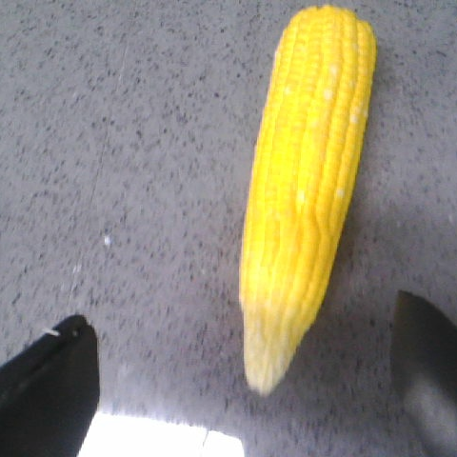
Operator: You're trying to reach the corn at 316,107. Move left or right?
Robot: I'm going with right.
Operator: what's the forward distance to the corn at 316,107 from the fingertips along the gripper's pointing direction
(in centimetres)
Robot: Something like 12.3 centimetres.
